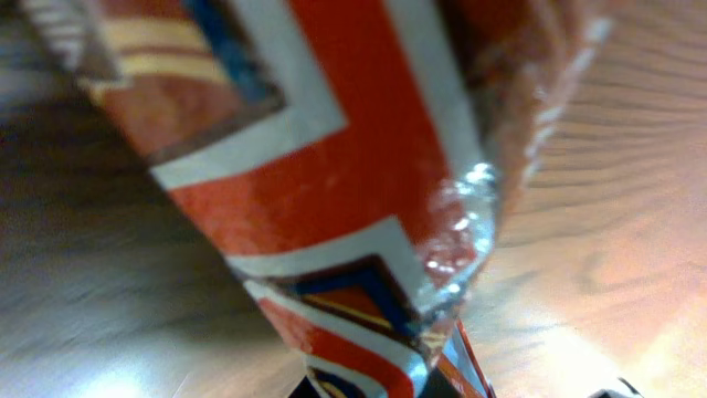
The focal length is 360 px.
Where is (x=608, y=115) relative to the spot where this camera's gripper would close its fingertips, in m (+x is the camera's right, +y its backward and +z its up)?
(0.083, -0.019, 0.061)

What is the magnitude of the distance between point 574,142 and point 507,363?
0.126 m

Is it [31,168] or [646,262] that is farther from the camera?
[646,262]

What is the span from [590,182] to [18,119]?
0.155m

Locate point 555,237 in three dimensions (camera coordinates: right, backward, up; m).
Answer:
(0.079, -0.137, -0.015)

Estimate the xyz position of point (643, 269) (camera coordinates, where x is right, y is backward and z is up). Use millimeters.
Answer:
(188, -228, -46)

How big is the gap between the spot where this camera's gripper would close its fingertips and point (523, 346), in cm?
13.2

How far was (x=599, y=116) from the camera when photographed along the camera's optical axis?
0.365 ft

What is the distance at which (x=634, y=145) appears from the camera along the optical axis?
0.436 feet

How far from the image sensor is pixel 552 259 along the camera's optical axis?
0.482 ft

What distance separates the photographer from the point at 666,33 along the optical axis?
106 millimetres

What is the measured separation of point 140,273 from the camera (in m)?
0.060

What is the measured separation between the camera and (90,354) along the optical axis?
0.205ft

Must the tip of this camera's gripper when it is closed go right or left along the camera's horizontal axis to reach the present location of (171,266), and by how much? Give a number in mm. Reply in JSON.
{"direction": "left", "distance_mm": 31}

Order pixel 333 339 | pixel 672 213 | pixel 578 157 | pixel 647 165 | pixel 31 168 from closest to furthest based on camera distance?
pixel 31 168 → pixel 333 339 → pixel 578 157 → pixel 647 165 → pixel 672 213

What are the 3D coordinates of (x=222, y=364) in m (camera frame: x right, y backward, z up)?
(-0.029, -0.080, -0.037)

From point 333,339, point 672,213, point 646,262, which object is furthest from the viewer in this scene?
point 646,262

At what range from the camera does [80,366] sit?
6.3 centimetres

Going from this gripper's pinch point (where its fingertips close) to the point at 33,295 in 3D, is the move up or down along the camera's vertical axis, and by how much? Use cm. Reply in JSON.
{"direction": "up", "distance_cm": 2.0}

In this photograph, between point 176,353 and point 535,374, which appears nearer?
point 176,353

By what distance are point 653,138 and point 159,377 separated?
18.0 cm

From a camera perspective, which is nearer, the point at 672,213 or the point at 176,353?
the point at 176,353

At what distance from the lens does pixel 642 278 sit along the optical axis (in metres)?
0.237

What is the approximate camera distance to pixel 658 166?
15.5 cm

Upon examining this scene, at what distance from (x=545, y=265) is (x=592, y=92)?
0.073m

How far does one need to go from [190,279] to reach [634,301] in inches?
12.26

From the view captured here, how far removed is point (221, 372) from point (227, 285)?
0.024m
